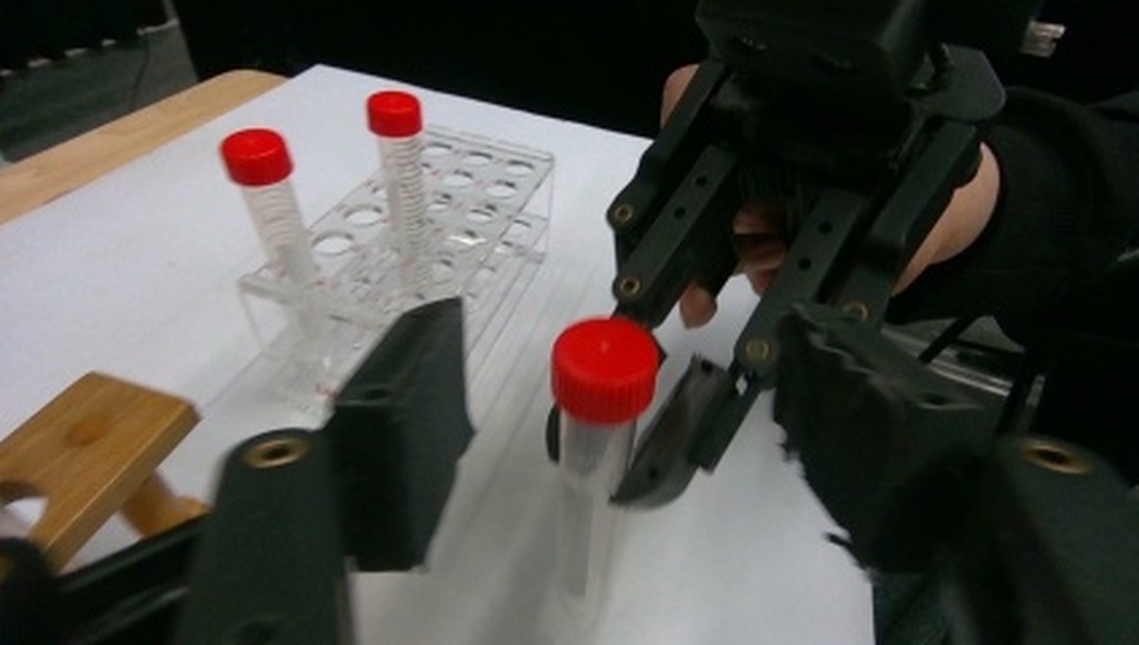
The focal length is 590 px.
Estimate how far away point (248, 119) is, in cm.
46.8
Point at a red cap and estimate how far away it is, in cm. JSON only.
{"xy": [605, 356], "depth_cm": 11.3}
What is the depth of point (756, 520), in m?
0.249
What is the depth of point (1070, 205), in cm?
21.3
